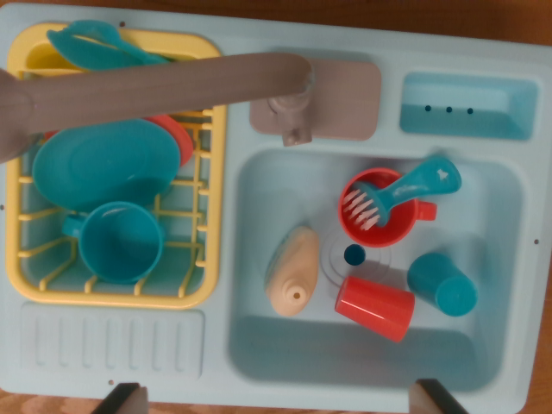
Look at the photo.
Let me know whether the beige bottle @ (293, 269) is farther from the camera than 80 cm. no
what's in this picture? A top-down view of a light blue toy kitchen sink with a faucet, a dish rack and some colorful play dishes.
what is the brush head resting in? It's resting in the red mug with a handle.
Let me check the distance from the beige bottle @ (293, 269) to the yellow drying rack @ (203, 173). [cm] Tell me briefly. My estimate is 12 cm.
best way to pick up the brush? grip it by the handle
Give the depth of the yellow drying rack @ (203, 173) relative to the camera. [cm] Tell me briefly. The camera is 41 cm from the yellow drying rack @ (203, 173).
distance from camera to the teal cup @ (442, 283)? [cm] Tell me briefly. Approximately 38 cm.
